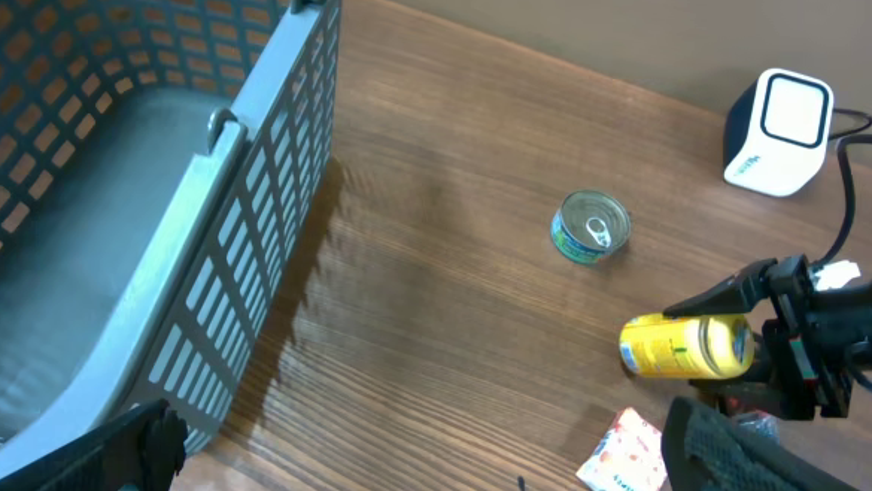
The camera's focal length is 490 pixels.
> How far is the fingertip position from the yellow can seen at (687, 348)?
35.1 cm
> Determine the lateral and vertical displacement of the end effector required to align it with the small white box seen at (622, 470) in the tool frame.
right 15.9 cm and down 25.2 cm
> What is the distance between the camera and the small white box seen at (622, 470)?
38.2 cm
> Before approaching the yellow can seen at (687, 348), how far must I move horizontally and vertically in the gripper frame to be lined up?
right 20.7 cm and down 16.0 cm
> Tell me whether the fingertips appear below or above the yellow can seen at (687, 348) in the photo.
below
